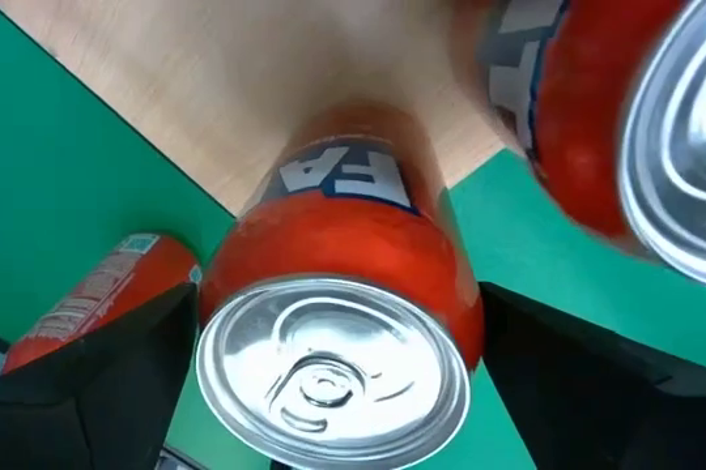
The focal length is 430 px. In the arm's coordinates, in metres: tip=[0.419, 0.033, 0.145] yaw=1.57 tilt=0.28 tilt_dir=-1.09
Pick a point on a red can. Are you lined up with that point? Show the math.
Red can: pixel (332, 342)
Going straight down, the gripper lands at: (344, 304)
Gap right in the image ~ 0.001 m
Gap up in the image ~ 0.007 m, ignoring height (the point only appears below the landing spot because of the viewpoint)
Image right, in the arm's axes = (cos(yaw), sin(yaw)) = (cos(1.57), sin(1.57)) = (0.001, 1.000)
Image up, in the arm's axes = (-sin(yaw), cos(yaw)) = (-1.000, 0.001)
Move = gap right * image right + gap up * image up = 0.001 * (0.001, 1.000) + 0.007 * (-1.000, 0.001) = (-0.007, 0.001) m
Goal = tip + move = (0.419, 0.033) + (-0.007, 0.001) = (0.412, 0.034) m
Length of the move = sqrt((-0.007)**2 + 0.001**2) = 0.007 m
Lined up (within 0.02 m)? 0.007 < 0.02, so yes
